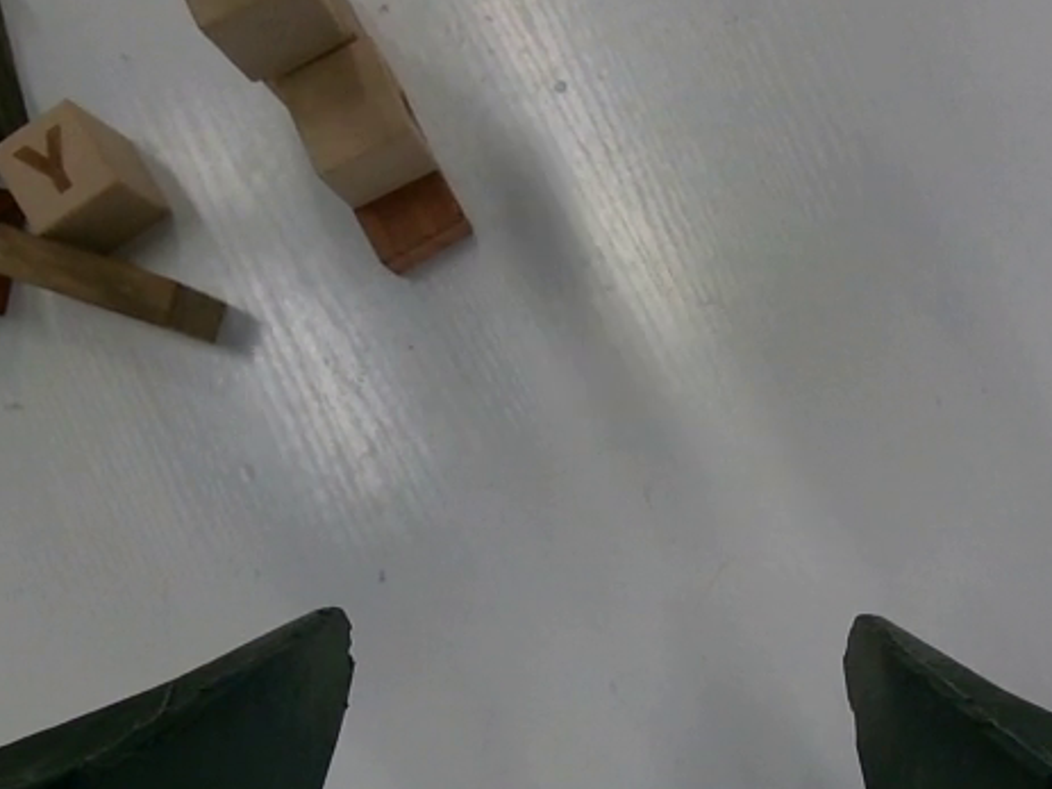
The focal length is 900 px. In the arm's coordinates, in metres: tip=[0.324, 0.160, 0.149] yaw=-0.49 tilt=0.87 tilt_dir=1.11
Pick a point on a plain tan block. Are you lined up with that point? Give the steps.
Plain tan block: pixel (273, 28)
Where the gripper would land if lowered straight down: (631, 578)
Gap right in the picture ≈ -0.088 m
Gap up in the picture ≈ 0.144 m
Picture right, in the arm's axes = (cos(yaw), sin(yaw)) = (cos(-0.49), sin(-0.49)) = (0.882, -0.471)
Picture up, in the arm's axes = (-sin(yaw), cos(yaw)) = (0.471, 0.882)
Move = gap right × picture right + gap up × picture up = -0.088 × (0.882, -0.471) + 0.144 × (0.471, 0.882) = (-0.010, 0.168) m
Target = tip + move = (0.324, 0.160) + (-0.010, 0.168) = (0.314, 0.328) m
Length of the move = √((-0.010)² + 0.168²) = 0.168 m
Lined up (within 0.02 m)? 0.168 ≥ 0.02, so no
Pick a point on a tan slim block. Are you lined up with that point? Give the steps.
Tan slim block: pixel (360, 130)
Where the gripper would land if lowered straight down: (631, 578)
Gap right in the picture ≈ -0.073 m
Gap up in the picture ≈ 0.126 m
Picture right, in the arm's axes = (cos(yaw), sin(yaw)) = (cos(-0.49), sin(-0.49)) = (0.882, -0.471)
Picture up, in the arm's axes = (-sin(yaw), cos(yaw)) = (0.471, 0.882)
Move = gap right × picture right + gap up × picture up = -0.073 × (0.882, -0.471) + 0.126 × (0.471, 0.882) = (-0.005, 0.146) m
Target = tip + move = (0.324, 0.160) + (-0.005, 0.146) = (0.319, 0.306) m
Length of the move = √((-0.005)² + 0.146²) = 0.146 m
Lined up (within 0.02 m)? 0.146 ≥ 0.02, so no
